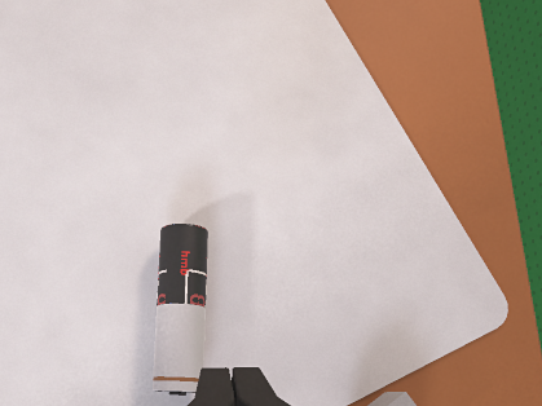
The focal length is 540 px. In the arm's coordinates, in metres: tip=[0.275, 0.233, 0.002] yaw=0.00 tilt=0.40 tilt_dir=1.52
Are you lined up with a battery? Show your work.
Battery: at (180, 309)
Where the gripper would land: (214, 402)
Offset right in the picture ≈ -0.015 m
Offset up in the picture ≈ 0.037 m
Picture right, in the arm's axes = (cos(yaw), sin(yaw)) = (cos(0.00), sin(0.00)) = (1.000, 0.000)
Picture up, in the arm's axes = (-sin(yaw), cos(yaw)) = (0.000, 1.000)
Move = offset right × picture right + offset up × picture up = -0.015 × (1.000, 0.000) + 0.037 × (0.000, 1.000) = (-0.015, 0.037) m
Target = tip + move = (0.275, 0.233) + (-0.015, 0.037) = (0.260, 0.270) m
Distance to move = √((-0.015)² + 0.037²) = 0.040 m
Lined up (within 0.02 m)? 0.040 ≥ 0.02, so no
